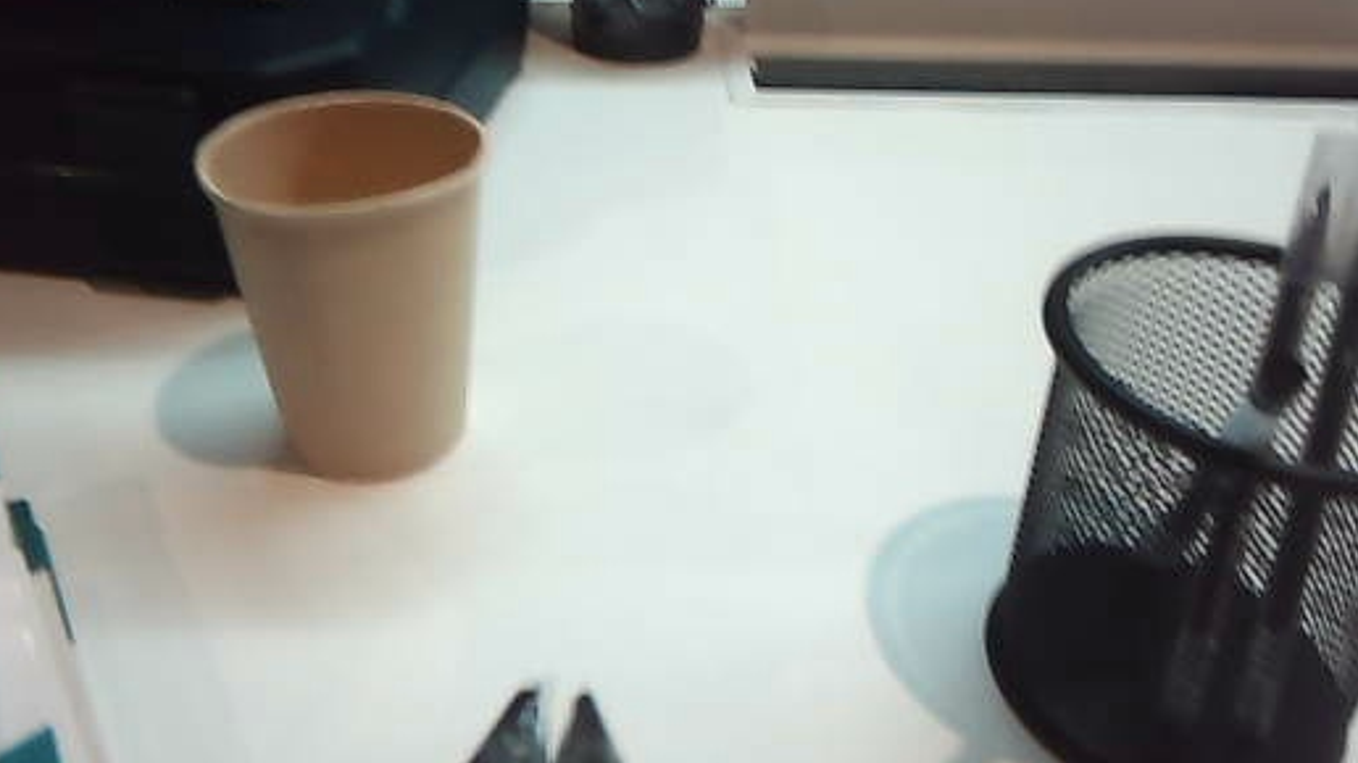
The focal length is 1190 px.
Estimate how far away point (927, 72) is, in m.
0.65
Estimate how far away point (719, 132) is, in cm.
57.3
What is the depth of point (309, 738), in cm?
27.1
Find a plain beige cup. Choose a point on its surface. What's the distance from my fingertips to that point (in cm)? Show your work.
Where the fingertips would meet: pixel (550, 742), depth ~ 9.5 cm
Plain beige cup: pixel (303, 169), depth ~ 35.0 cm
Forward = object depth - fingertip depth = 35.0 - 9.5 = 25.5 cm
Right of the fingertips ~ -9.7 cm
Down from the fingertips ~ -6.5 cm
Distance = sqrt(forward**2 + right**2 + down**2) = sqrt(25.5**2 + (-9.7)**2 + (-6.5)**2) = 28.0 cm
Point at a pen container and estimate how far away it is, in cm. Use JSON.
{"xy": [1198, 609], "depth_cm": 24.0}
